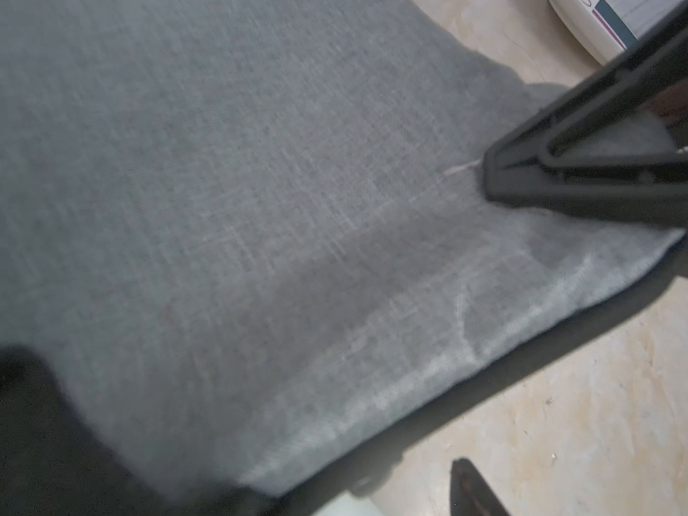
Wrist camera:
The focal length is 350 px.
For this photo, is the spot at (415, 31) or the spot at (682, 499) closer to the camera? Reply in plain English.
The spot at (415, 31) is in front.
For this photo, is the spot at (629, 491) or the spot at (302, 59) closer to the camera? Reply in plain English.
The spot at (302, 59) is in front.
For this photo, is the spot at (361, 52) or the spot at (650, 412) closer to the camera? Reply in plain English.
The spot at (361, 52) is in front.
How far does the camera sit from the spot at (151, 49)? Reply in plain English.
Somewhere near 11.2 cm.
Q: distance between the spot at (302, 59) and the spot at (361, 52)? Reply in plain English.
Roughly 2.0 cm.
